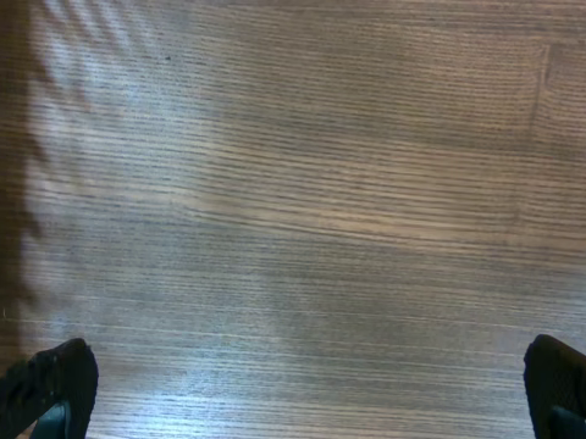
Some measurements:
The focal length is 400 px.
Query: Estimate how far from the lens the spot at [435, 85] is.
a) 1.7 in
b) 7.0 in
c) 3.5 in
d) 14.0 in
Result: b
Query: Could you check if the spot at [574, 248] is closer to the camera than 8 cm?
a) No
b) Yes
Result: a
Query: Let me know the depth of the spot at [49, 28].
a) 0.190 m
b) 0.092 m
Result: a
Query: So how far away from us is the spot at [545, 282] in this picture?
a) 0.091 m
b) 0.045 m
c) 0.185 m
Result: c
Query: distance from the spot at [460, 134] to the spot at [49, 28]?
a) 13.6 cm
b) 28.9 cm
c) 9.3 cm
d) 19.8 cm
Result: d
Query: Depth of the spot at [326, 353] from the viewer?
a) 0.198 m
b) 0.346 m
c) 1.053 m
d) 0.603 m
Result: a
